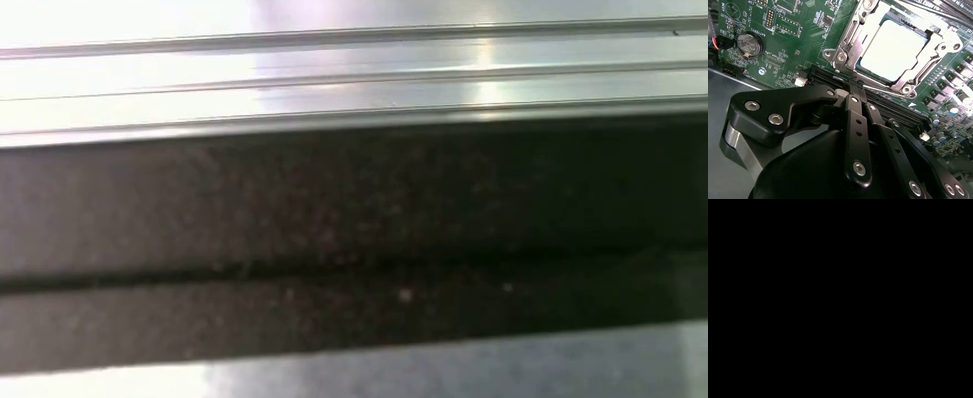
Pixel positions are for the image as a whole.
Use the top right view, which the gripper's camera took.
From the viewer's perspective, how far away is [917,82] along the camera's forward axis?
0.500ft

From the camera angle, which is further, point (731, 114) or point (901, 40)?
point (901, 40)

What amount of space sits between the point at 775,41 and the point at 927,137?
0.180 m

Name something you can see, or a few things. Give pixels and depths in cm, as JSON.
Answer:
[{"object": "cpu cover", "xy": [852, 32], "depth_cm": 13.0}, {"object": "green circuit board", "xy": [790, 50], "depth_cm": 14.9}, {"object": "small capacitors", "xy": [950, 108], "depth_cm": 16.4}, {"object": "thin locking lever", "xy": [883, 90], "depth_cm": 16.2}]

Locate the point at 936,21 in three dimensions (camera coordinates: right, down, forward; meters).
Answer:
(0.074, -0.059, 0.124)

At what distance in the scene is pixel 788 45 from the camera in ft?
0.483

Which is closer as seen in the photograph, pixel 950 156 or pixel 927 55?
pixel 927 55

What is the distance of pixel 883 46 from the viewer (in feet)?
0.435

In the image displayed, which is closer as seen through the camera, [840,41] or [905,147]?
[905,147]

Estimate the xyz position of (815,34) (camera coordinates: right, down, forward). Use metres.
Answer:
(-0.021, -0.055, 0.139)

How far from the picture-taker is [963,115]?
0.177m

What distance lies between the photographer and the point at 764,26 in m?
0.139

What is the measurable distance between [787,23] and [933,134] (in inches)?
7.81

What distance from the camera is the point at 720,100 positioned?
14.9 cm

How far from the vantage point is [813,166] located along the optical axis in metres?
0.065

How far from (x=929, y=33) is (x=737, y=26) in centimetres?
16.0

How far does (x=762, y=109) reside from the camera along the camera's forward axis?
0.073 meters

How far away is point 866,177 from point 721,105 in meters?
0.150
